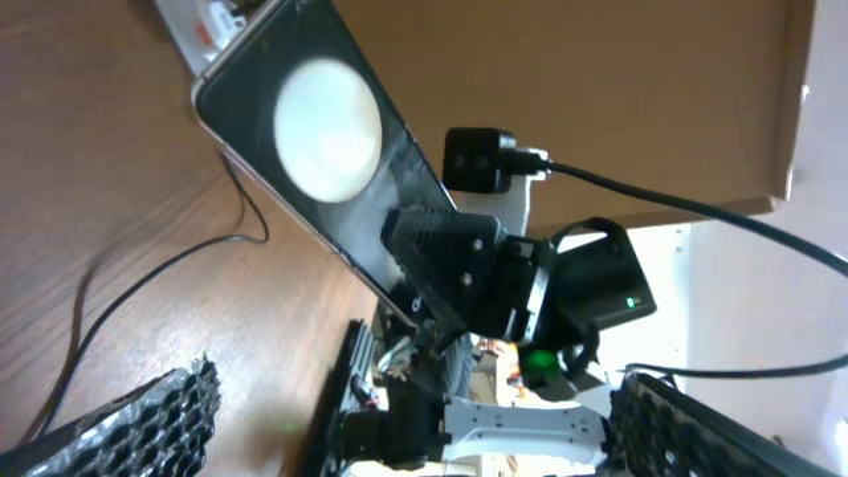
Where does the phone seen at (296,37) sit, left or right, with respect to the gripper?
Left, judging by the image.
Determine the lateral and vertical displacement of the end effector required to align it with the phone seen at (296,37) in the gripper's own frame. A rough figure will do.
Shift 4 cm left and 7 cm up.
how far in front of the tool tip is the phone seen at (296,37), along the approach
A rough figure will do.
Roughly 10 cm.
